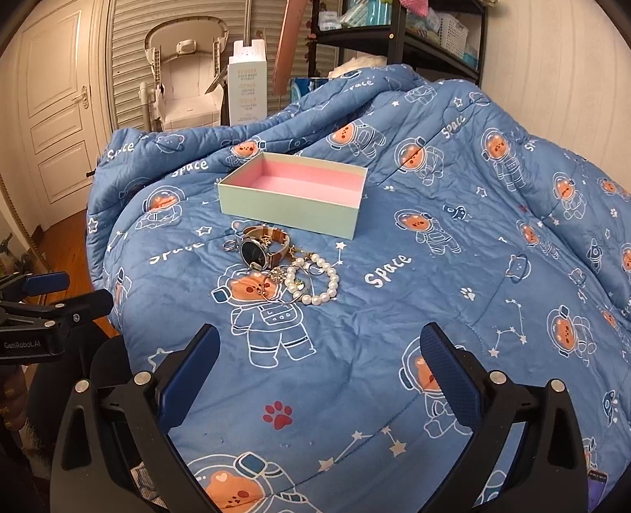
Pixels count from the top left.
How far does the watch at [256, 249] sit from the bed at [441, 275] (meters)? That's roughly 0.223 m.
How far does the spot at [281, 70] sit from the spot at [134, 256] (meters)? That's roughly 0.860 m.
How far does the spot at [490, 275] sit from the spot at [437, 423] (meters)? That's roughly 0.222 m.
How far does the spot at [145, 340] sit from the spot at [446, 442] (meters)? That's roughly 0.275 m.
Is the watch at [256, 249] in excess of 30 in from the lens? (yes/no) No.
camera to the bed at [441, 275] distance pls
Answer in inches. About 11.1 in.
